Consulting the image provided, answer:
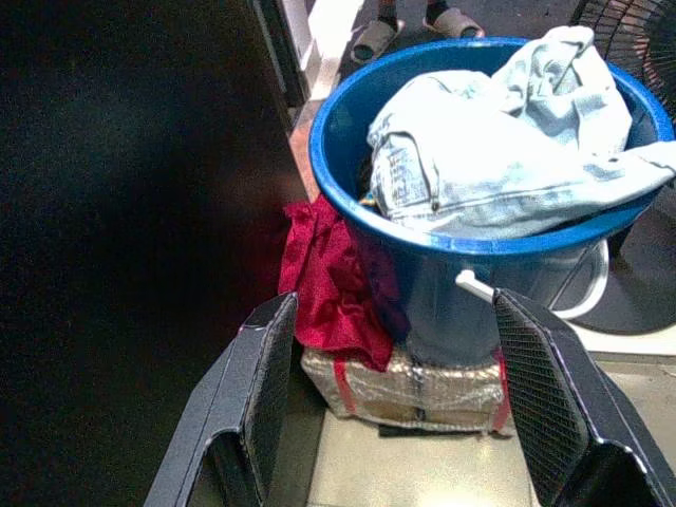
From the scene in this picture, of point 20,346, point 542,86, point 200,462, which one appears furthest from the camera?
point 542,86

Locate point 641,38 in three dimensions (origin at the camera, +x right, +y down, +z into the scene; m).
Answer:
(0.331, -0.242, 0.481)

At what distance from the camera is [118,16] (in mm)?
280

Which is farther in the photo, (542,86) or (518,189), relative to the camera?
(542,86)

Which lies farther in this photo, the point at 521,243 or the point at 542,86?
the point at 542,86

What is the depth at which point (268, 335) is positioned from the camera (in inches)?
3.47

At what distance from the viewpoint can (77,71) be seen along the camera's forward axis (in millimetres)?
247

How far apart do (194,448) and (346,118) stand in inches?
17.04

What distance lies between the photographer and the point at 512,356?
102 millimetres

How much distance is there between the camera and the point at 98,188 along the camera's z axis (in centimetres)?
26.3

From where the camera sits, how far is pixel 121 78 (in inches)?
11.18

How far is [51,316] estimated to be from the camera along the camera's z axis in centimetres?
23.0

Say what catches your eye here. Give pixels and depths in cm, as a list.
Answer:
- wrapped parcel (407,386): 57.0 cm
- red cloth (332,285): 55.9 cm

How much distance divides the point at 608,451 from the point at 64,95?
286 millimetres

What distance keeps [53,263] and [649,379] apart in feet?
2.98

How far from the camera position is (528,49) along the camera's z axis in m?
0.42

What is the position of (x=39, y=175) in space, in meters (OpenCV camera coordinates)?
(-0.158, -0.042, 0.224)

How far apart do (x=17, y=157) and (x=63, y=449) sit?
0.16 meters
